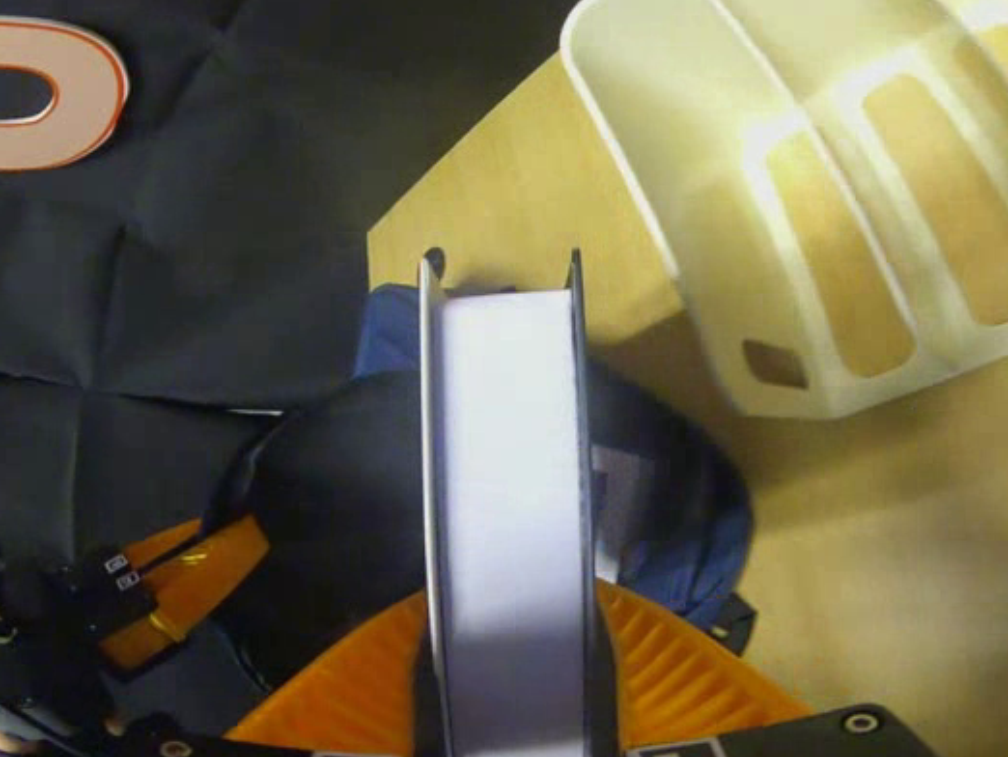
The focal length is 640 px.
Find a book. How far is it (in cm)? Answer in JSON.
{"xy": [508, 541], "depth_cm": 11.5}
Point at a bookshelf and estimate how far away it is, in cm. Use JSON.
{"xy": [947, 97], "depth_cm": 28.0}
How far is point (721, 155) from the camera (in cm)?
38.4
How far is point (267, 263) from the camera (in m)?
0.794
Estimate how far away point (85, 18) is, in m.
0.332
